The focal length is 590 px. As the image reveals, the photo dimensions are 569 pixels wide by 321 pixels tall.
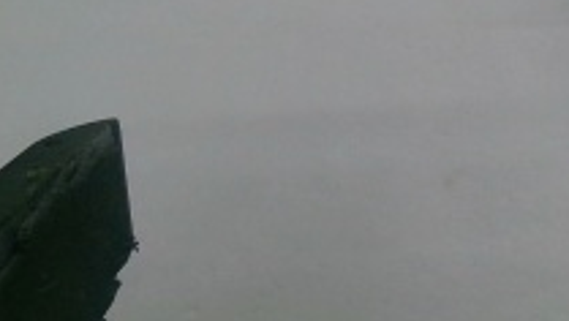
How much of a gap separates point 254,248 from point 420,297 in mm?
45

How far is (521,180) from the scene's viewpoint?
170mm

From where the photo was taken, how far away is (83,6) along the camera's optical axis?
0.222 meters

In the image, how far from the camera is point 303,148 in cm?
18.0

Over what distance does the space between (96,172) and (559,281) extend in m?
0.123

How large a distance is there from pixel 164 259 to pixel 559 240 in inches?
4.22

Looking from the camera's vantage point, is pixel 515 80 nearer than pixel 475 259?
No

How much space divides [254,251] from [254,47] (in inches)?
3.09

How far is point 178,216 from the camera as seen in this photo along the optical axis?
0.168m

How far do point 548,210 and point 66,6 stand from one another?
181 mm

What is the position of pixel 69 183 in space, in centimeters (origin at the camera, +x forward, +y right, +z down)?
(7.7, -2.7, 0.3)

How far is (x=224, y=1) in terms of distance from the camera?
0.728ft

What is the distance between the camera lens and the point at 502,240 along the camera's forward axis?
15.9 cm

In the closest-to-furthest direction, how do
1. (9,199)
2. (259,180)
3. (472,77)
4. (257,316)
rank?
(9,199) < (257,316) < (259,180) < (472,77)

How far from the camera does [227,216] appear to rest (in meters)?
0.167

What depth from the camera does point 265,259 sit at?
15.9 cm

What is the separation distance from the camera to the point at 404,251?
15.8 cm

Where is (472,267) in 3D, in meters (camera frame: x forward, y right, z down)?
(0.155, 0.050, 0.029)

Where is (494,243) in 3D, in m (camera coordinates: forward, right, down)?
(0.159, 0.057, 0.023)

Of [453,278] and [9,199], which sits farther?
[453,278]

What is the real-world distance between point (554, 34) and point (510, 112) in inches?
1.75

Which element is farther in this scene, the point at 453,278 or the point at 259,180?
the point at 259,180

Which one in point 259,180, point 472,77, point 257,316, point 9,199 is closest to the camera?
point 9,199
